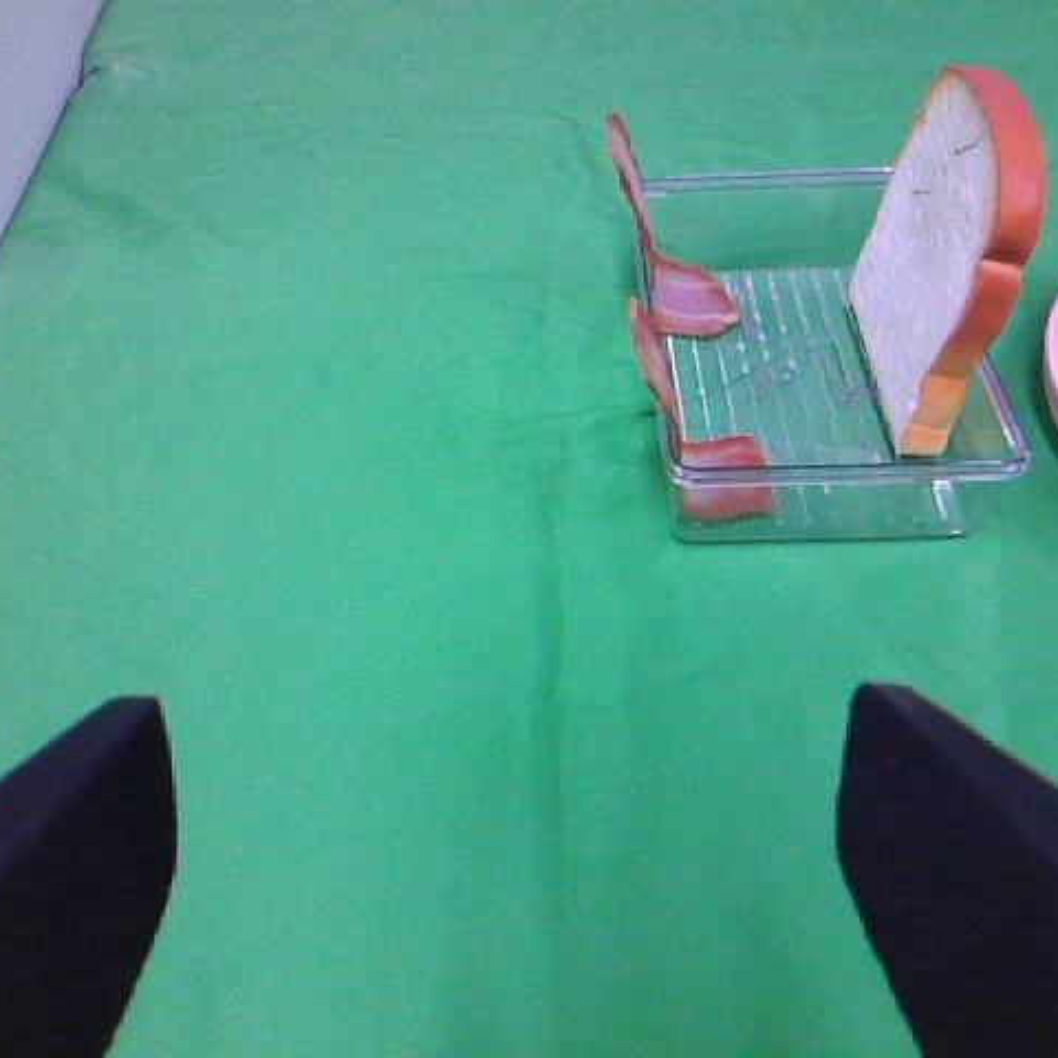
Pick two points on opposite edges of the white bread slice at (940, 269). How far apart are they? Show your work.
Actual span ≈ 13.8 cm
Opposite edges: (884, 410), (1014, 87)
Apparent span = √((1014 − 884)² + (410 − 87)²) = 348 px
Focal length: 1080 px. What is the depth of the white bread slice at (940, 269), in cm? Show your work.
Distance = focal length × actual span ÷ apparent span = 1080 × 13.8 ÷ 348 = 42.8 cm
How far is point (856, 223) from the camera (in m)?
0.538
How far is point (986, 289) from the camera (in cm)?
40.0
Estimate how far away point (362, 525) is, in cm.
45.4
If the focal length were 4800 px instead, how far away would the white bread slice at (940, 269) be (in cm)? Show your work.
Distance = focal length × actual span ÷ apparent span = 4800 × 13.8 ÷ 348 = 190.3 cm
